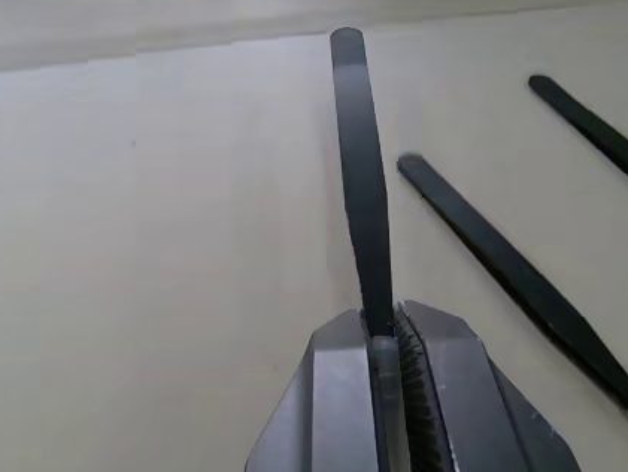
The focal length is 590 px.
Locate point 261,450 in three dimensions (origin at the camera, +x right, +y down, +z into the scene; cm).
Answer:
(-0.6, 2.3, 6.2)

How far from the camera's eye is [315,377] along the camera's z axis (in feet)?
0.23

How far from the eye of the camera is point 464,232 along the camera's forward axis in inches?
4.72

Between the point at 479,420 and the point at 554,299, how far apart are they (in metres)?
0.06

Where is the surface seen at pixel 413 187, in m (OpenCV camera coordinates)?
(0.022, -0.011, 0.129)

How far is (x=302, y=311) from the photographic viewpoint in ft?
0.36

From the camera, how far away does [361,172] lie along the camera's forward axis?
4.86 inches

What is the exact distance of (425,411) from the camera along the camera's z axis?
71mm

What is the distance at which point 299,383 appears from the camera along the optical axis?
7.0cm

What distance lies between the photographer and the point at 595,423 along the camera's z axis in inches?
3.80

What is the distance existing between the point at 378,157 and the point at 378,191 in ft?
0.04

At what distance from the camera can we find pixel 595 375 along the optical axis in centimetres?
10.3

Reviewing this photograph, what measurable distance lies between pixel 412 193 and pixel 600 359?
5.0cm

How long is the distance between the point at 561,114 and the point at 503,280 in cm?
5.8

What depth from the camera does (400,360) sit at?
0.10 meters

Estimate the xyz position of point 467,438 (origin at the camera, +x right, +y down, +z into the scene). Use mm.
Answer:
(17, 22, 63)

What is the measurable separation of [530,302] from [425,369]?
1.82 inches

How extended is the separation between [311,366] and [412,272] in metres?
0.05
